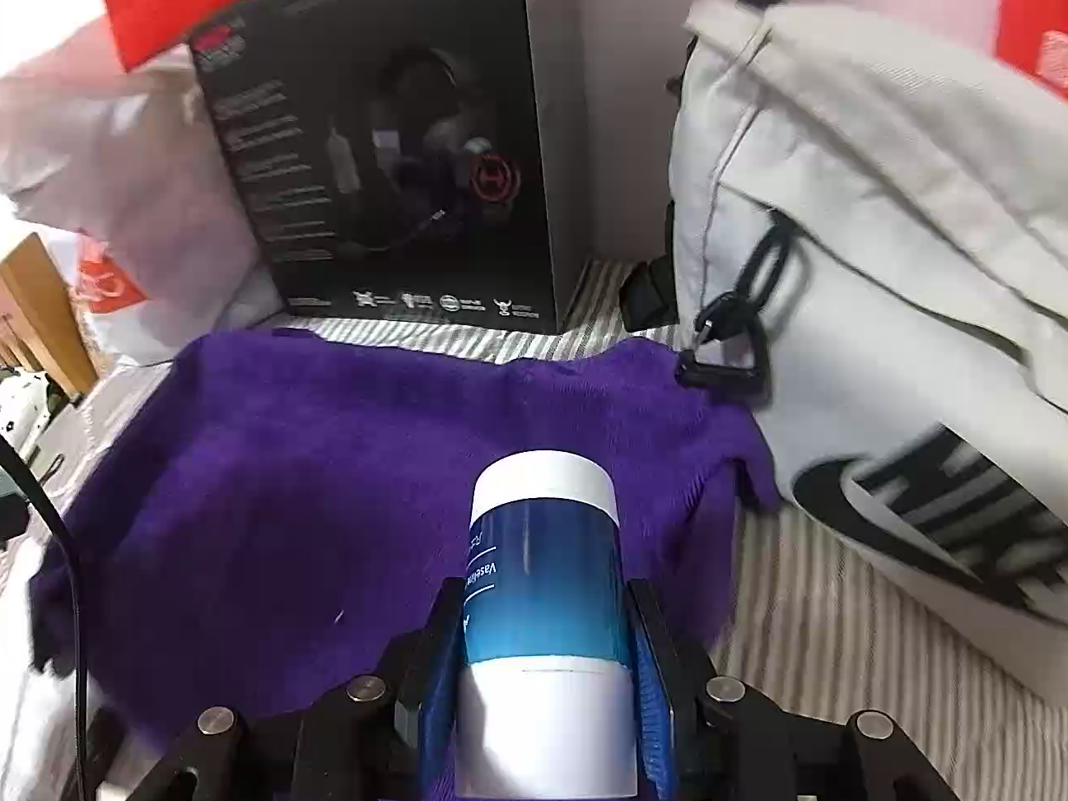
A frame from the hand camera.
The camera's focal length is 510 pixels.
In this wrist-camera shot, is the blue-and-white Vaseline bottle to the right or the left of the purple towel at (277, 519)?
Right

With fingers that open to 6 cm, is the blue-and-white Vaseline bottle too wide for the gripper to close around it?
No

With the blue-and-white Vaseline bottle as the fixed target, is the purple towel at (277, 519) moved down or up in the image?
Down

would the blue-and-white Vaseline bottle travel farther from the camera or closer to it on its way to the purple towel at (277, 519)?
Farther

